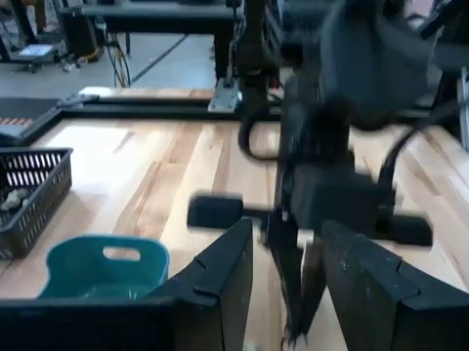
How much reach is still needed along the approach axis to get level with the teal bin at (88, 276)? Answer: About 0.14 metres.
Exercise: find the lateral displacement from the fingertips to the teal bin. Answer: Left: 0.16 metres.
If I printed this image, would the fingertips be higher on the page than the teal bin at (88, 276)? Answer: Yes.
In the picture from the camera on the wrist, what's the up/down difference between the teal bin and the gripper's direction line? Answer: Down: 0.12 metres.
